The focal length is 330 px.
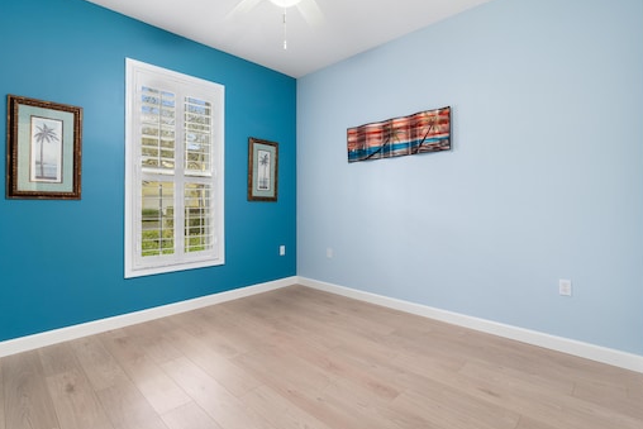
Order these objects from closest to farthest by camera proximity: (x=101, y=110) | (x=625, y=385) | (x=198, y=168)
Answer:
(x=625, y=385) < (x=101, y=110) < (x=198, y=168)

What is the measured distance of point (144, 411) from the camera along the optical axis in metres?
1.64

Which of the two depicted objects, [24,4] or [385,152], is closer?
[24,4]

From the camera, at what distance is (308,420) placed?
5.30 feet

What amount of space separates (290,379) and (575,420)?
1.44m

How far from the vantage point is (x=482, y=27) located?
268 cm

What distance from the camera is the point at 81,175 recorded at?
8.14 feet

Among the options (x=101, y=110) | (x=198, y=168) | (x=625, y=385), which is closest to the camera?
(x=625, y=385)

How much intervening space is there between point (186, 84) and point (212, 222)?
4.61 feet

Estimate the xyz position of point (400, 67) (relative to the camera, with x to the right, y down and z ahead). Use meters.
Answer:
(0.77, -1.46, 3.20)

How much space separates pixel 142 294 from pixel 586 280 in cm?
346

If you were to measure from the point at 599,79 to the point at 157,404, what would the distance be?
3.33 m

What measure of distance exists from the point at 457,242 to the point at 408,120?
1.22m

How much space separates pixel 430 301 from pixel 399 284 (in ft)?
1.12

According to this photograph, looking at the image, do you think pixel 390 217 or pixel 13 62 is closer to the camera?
pixel 13 62

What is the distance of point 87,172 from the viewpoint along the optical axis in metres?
2.52

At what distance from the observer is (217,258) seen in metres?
3.42

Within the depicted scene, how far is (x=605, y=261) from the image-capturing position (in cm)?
224

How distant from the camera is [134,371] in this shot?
2.03 meters

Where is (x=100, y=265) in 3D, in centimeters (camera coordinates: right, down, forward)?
(-182, 41, 261)

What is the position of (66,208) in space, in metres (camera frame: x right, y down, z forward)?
(-1.98, -0.05, 2.42)

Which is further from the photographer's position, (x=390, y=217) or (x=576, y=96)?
(x=390, y=217)

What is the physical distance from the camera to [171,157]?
3.01 m
